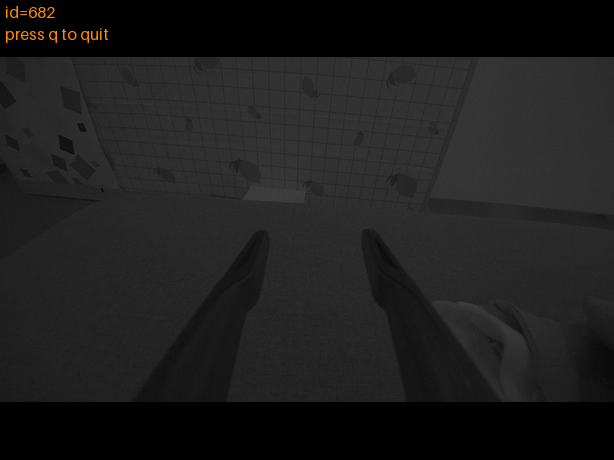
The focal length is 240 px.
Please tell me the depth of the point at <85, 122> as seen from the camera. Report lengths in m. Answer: Approximately 0.779 m
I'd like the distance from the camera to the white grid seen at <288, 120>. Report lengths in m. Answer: Approximately 0.732 m
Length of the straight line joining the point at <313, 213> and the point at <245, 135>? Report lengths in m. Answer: Approximately 0.534 m
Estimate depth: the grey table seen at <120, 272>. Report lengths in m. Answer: Approximately 0.242 m
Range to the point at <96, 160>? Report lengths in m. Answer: Approximately 0.855 m
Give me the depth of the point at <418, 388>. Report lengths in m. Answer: Approximately 0.056 m
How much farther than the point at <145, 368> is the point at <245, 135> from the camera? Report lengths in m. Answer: Approximately 0.602 m
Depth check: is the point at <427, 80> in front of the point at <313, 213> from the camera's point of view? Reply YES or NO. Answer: NO
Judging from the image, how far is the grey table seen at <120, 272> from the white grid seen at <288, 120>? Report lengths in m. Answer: Approximately 0.628 m
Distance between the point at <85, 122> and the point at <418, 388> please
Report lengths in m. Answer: Approximately 1.125 m
